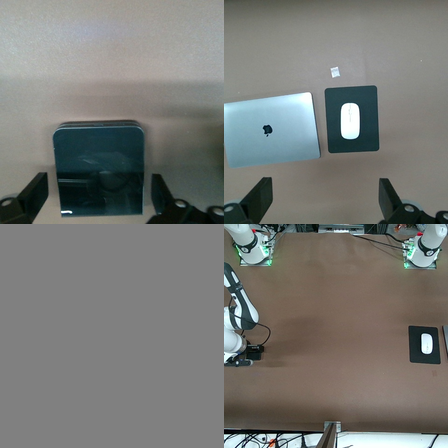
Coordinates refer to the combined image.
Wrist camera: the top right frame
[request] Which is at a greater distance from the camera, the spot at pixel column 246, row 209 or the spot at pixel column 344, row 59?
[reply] the spot at pixel column 344, row 59
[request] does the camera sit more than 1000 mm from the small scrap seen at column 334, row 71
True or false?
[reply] false
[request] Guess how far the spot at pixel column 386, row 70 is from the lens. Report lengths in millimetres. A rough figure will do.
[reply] 553 mm
